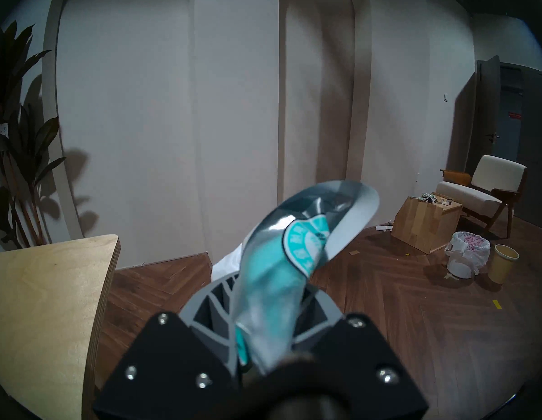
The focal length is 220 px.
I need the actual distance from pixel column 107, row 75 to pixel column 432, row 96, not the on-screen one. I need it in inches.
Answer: 121.7 inches.
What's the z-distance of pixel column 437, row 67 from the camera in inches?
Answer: 86.1 inches.
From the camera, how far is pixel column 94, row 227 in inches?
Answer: 49.6 inches.
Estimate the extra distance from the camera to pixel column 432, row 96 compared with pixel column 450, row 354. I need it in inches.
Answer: 57.0 inches.
